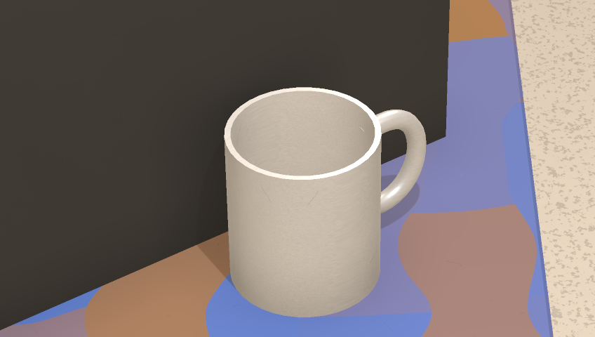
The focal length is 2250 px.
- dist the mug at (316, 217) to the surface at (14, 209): 14.4 cm
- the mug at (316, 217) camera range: 107.7 cm
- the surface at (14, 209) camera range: 107.5 cm
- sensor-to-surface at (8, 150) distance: 105.4 cm
